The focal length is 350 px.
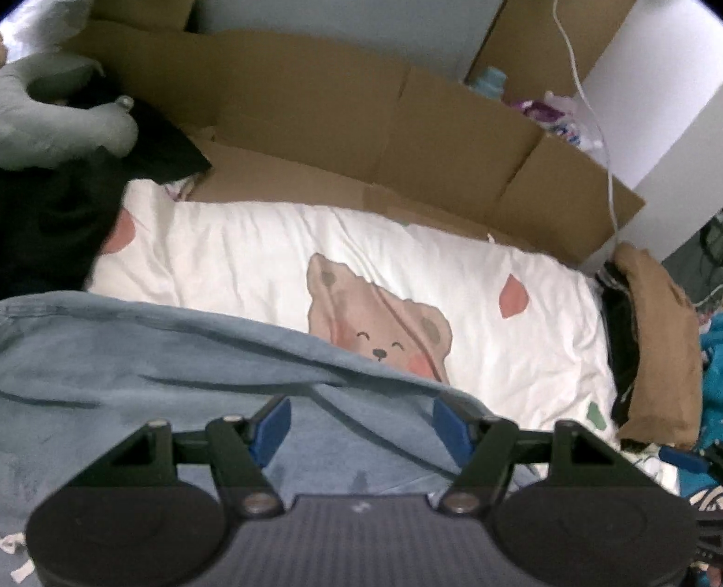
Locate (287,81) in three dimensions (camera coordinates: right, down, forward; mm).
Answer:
(-118, -343, 472)

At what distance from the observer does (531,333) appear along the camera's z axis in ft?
1.427

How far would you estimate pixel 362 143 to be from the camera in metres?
0.534

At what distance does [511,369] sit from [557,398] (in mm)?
84

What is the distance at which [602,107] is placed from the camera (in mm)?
552

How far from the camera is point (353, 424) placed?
310 millimetres

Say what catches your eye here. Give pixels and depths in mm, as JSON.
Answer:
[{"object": "white bear-print quilt", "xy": [365, 253], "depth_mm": 422}]

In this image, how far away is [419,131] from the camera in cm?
49.0

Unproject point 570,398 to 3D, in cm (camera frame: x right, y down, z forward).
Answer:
(28.8, 13.9, 39.5)

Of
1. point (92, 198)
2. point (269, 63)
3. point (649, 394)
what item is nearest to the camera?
point (92, 198)

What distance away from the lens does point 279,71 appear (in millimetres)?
459

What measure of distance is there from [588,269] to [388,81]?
486 mm

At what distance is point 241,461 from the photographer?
7.2 cm

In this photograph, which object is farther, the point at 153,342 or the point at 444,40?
the point at 444,40

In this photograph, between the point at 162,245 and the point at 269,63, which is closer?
the point at 162,245

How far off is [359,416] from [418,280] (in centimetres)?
18.9

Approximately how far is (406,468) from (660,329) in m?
0.478

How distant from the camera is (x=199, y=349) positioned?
0.310 meters
